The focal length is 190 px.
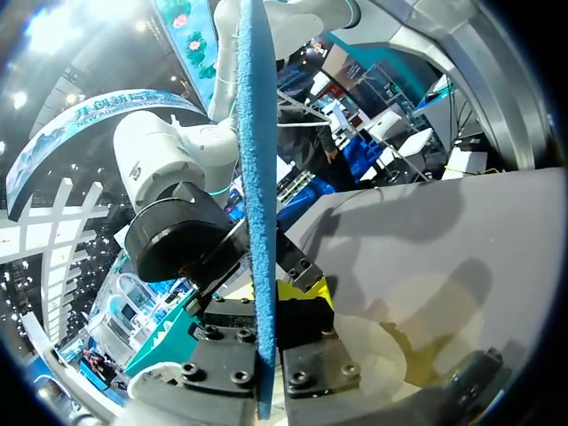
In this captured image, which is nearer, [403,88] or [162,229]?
[162,229]

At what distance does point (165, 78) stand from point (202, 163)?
5.321 meters

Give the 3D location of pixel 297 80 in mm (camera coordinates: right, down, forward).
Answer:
(280, -1851, 2153)

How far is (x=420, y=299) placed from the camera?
0.480ft

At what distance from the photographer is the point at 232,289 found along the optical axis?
795 millimetres

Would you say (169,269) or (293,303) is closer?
(293,303)

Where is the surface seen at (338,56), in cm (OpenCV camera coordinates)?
(163.9, -421.1, 355.6)

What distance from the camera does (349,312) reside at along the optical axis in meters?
0.223

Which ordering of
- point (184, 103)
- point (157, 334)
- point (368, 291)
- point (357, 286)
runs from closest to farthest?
1. point (368, 291)
2. point (357, 286)
3. point (157, 334)
4. point (184, 103)

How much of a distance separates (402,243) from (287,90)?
8.384 ft

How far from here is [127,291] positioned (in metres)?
3.697

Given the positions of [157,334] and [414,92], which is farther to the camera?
[414,92]

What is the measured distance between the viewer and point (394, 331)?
14.2 centimetres

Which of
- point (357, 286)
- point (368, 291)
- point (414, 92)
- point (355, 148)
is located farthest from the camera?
point (355, 148)

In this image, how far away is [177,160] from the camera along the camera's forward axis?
172 mm

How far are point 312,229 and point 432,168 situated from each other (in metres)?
1.778

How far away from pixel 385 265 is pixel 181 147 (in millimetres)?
324

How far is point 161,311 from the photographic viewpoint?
13.499 feet

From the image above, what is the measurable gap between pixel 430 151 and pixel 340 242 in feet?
7.130

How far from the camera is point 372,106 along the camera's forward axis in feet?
11.946

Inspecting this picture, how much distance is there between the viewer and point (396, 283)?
0.196 metres

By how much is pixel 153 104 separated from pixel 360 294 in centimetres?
512.7

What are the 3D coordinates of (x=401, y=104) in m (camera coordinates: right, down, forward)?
(1.382, -1.208, 1.498)
